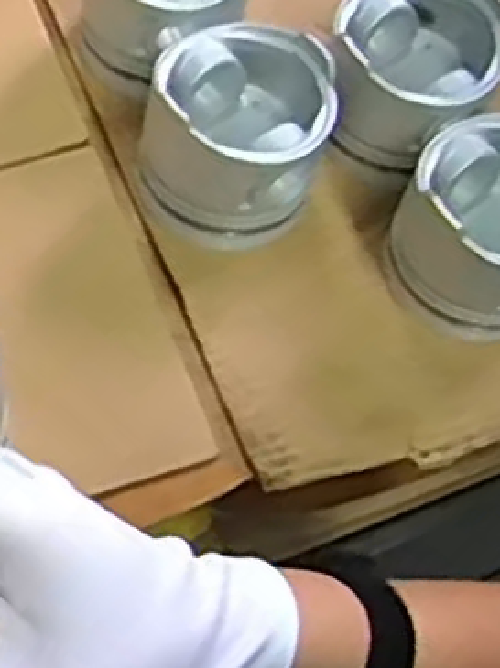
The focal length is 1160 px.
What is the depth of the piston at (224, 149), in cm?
66.6
